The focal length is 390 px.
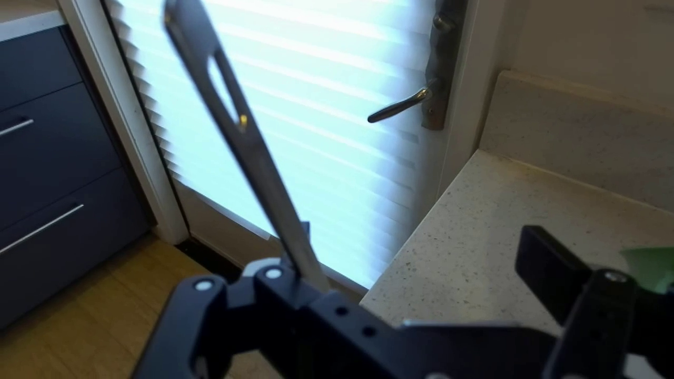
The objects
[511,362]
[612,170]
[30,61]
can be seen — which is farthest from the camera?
[30,61]

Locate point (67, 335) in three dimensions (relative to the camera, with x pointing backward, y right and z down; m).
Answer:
(-1.267, -0.895, 0.475)

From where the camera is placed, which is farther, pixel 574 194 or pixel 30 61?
pixel 30 61

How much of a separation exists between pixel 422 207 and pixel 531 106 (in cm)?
31.4

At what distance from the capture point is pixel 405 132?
2.104 feet

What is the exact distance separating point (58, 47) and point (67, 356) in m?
0.930

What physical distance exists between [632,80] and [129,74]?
48.67 inches

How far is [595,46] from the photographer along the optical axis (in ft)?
1.237

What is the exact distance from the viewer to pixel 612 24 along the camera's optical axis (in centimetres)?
36.0

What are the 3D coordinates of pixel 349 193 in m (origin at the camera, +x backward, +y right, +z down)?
(-0.813, 0.020, 0.005)

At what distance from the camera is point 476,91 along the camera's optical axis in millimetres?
460

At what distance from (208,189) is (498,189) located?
39.11 inches

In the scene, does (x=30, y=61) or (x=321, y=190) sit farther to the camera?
(x=30, y=61)

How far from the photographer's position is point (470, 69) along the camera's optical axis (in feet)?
1.490

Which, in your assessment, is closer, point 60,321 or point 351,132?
point 351,132

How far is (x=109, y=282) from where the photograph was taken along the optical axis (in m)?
1.420

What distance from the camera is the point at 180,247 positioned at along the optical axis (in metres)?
1.543

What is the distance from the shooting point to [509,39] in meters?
0.415

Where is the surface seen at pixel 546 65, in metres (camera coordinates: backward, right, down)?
(-0.410, 0.220, -0.134)

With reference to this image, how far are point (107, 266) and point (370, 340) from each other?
5.490ft

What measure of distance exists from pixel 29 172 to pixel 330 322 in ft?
4.396

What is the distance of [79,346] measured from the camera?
48.70 inches

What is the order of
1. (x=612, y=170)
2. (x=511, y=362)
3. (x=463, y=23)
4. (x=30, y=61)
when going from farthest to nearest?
1. (x=30, y=61)
2. (x=463, y=23)
3. (x=612, y=170)
4. (x=511, y=362)
